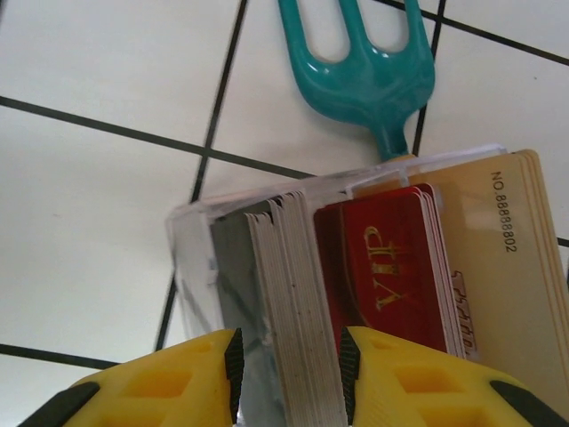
Q: how far to strafe and how far to raise or lower to aim at the tan numbered card at pixel (x=507, y=268)
[a] right: 2.6in; up: 0.5in [b] left: 2.6in; up: 0.5in
A: a
Q: To aim at the teal hand fork at pixel (x=364, y=72), must I shift up or down in what my camera sees?
[a] up [b] down
A: a
Q: What side-to-side motion aligns the claw with the red VIP card at pixel (x=382, y=268)?
[a] right: 1.2in [b] left: 1.2in
A: a
Q: What is the remaining forward travel for the fingers to reach the teal hand fork at pixel (x=364, y=72)?
[a] 4.5in [b] 3.0in [c] 2.0in
A: a
Q: Should the jaws be shifted right to match up with the teal hand fork at pixel (x=364, y=72)?
[a] Yes [b] No
A: a
Q: What's the vertical misalignment between the gripper heading and the red VIP card at pixel (x=382, y=268), seen in the wrist cam?
A: Up: 0.3in.
Q: how far in front of the tool tip is the tan numbered card at pixel (x=507, y=268), along the approach
[a] 3.2in [b] 1.6in [c] 0.8in
A: c
